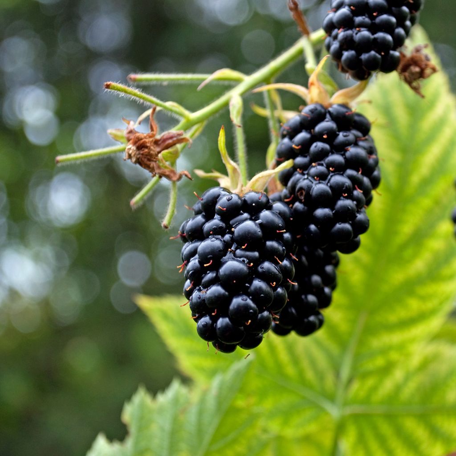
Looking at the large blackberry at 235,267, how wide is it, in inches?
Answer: Side to side, the width of the large blackberry at 235,267 is about 0.7 in.
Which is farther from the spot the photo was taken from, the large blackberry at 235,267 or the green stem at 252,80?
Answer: Between the large blackberry at 235,267 and the green stem at 252,80, the object deeper in the scene is the green stem.
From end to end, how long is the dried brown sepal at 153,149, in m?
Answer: Judging from the image, the dried brown sepal at 153,149 is about 0.015 m long.
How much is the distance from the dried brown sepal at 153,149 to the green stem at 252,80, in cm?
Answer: Measured in 3D, the distance from the dried brown sepal at 153,149 to the green stem at 252,80 is 2.8 cm.
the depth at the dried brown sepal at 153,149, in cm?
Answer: The distance from the camera to the dried brown sepal at 153,149 is 14.8 cm.
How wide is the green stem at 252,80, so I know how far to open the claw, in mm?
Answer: The real width of the green stem at 252,80 is roughly 2 mm.
